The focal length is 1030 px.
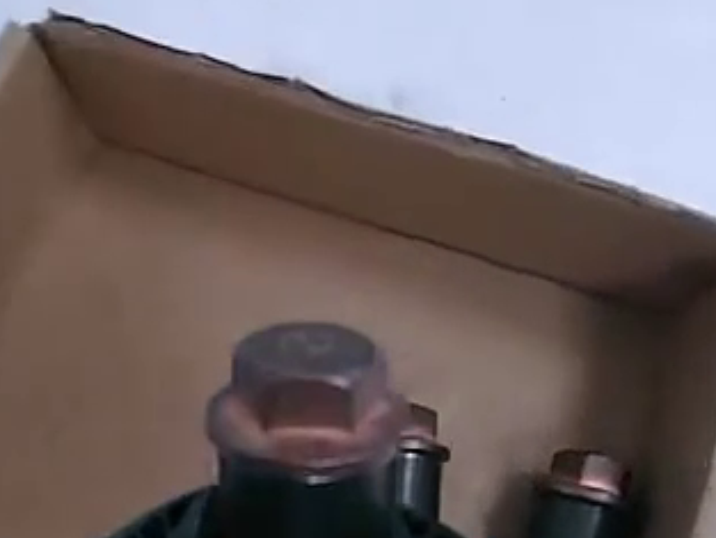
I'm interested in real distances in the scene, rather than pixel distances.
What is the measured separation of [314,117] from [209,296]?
0.05 m

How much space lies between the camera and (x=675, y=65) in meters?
0.25

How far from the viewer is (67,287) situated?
8.96 inches

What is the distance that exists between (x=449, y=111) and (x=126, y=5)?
0.09 metres

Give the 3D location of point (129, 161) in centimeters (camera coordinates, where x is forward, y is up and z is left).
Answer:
(23.9, 2.5, 5.3)

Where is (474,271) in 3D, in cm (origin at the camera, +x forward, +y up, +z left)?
(22.8, -0.1, -2.6)

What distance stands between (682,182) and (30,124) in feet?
0.47

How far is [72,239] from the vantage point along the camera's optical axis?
0.23 m

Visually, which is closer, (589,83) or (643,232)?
(643,232)

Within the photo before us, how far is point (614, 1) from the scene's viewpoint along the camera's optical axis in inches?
10.12

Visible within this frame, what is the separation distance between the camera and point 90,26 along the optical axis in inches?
8.20

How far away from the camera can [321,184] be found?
0.742ft

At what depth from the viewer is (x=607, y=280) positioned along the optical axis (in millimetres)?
220

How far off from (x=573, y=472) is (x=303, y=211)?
0.08 meters

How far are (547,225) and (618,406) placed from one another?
0.137 feet

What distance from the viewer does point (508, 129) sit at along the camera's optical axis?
0.800ft

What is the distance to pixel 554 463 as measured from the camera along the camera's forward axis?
0.20 m

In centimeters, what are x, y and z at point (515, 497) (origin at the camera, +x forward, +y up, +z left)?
(21.0, -4.7, -3.3)

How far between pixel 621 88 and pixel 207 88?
99mm
